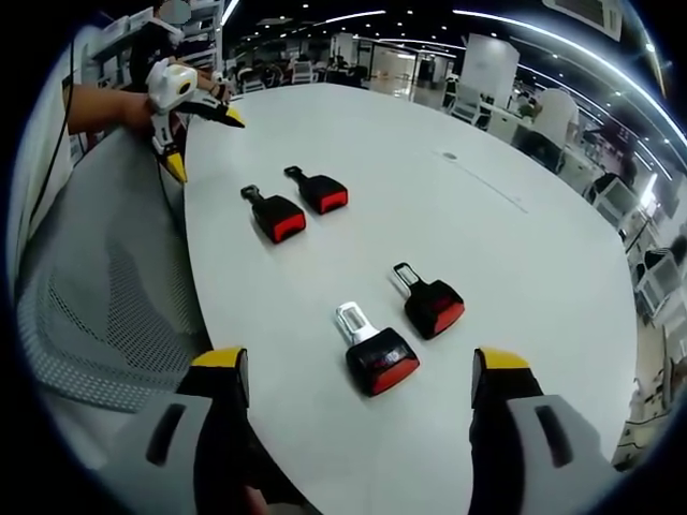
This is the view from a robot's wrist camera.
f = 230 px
- Depth difference? the surface at 454,127 vs. the surface at 304,435.
- Around 686 millimetres deeper.
- Check if the surface at 316,322 is closer to camera than the surface at 191,237. Yes or no?
- yes
- Measure the surface at 191,237 to the surface at 304,435, straight line.
- Around 303 millimetres, point to point.
- Next, the distance between the surface at 454,127 and the surface at 413,428.
- 1088 millimetres or so.
- Work out how far the surface at 413,428 is from the camera's viewpoint.
- The surface at 413,428 sits about 155 millimetres away.
- depth of the surface at 380,160
- Roughly 490 millimetres from the viewpoint.
- Estimate how far the surface at 316,322 lies from the surface at 217,334 in the physical scene.
- roughly 107 millimetres
